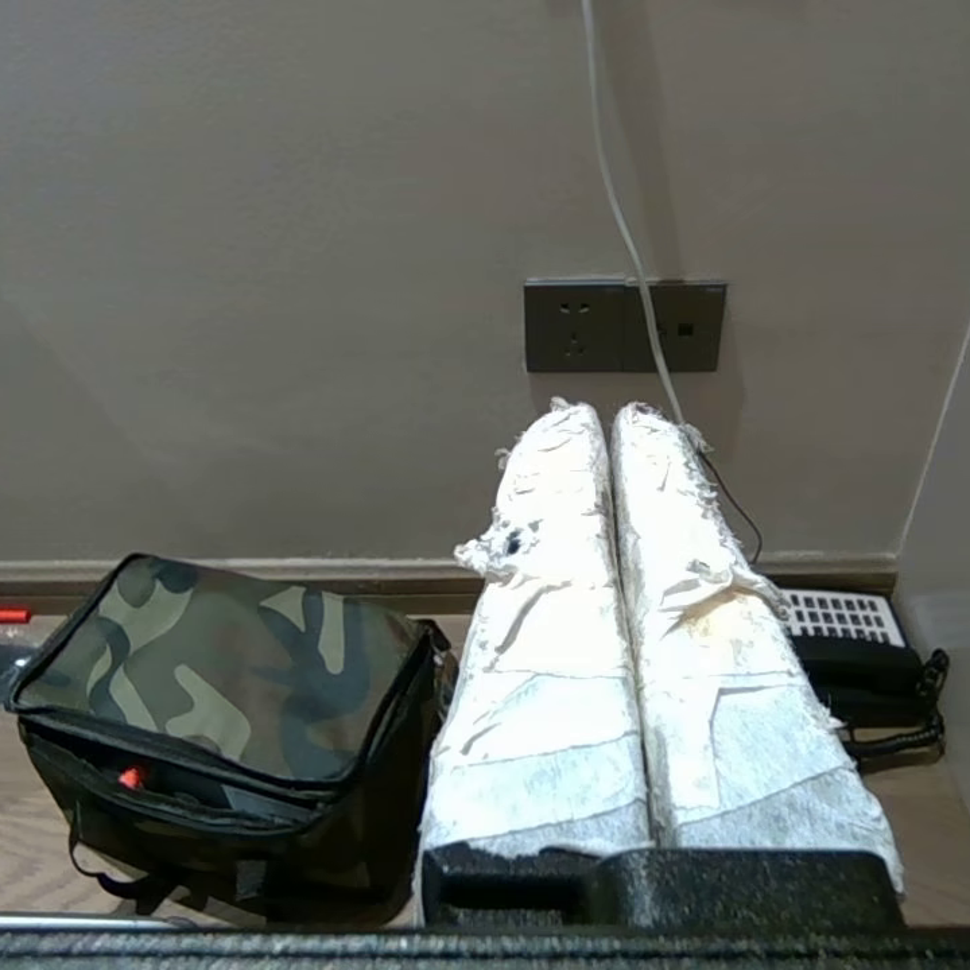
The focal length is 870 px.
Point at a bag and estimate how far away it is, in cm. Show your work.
Position in the image: (224, 667)
Opposite edges: (185, 885), (253, 578)
Span in pixels = sqrt((253 - 185)^2 + (885 - 578)^2) = 314 px
True span: about 26.5 cm
Depth = focal length * true span / span in pixels = 870 * 26.5 / 314 = 73.4 cm
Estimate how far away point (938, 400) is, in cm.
83.7
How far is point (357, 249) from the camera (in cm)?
75.1
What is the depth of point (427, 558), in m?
0.97
